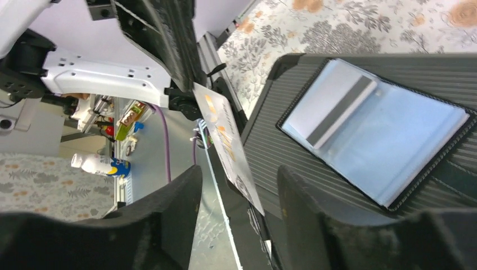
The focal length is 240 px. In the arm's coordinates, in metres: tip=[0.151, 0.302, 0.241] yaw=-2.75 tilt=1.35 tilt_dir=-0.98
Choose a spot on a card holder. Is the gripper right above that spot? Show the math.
Card holder: pixel (441, 157)
Going straight down, the gripper lands at: (239, 167)
Gap right in the image ≈ 0.095 m
Gap up in the image ≈ 0.017 m
Image right, in the arm's axes = (cos(yaw), sin(yaw)) = (cos(-2.75), sin(-2.75)) = (-0.924, -0.382)
Image up, in the arm's axes = (-sin(yaw), cos(yaw)) = (0.382, -0.924)
Move = gap right · image right + gap up · image up = 0.095 · (-0.924, -0.382) + 0.017 · (0.382, -0.924) = (-0.081, -0.052) m
New position = tip + move = (0.151, 0.302) + (-0.081, -0.052) = (0.070, 0.250) m
Distance to move = √((-0.081)² + (-0.052)²) = 0.096 m
Lined up (within 0.02 m)? 0.096 ≥ 0.02, so no
